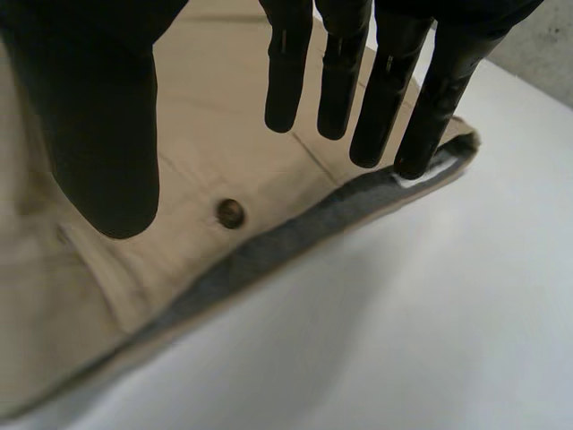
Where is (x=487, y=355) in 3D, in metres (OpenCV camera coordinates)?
(0.118, 0.083, 0.202)

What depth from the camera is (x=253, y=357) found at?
172mm

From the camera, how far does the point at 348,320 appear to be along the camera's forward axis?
0.197m

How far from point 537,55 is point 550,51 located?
1.6 centimetres

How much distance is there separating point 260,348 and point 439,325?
4.28 inches

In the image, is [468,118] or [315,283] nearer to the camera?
[315,283]

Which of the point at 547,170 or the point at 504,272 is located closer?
the point at 504,272

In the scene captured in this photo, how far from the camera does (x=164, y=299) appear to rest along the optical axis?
0.183 metres

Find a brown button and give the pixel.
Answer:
[232, 212]

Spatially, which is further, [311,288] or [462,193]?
[462,193]

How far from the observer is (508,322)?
0.724 feet

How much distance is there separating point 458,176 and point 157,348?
0.276 metres

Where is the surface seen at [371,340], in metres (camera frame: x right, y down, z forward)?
(0.048, 0.070, 0.192)

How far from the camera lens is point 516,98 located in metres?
0.505

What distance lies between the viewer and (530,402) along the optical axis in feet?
0.621

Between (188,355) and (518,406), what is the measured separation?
176 millimetres

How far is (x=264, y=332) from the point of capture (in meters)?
0.181

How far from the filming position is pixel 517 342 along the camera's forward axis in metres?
0.212
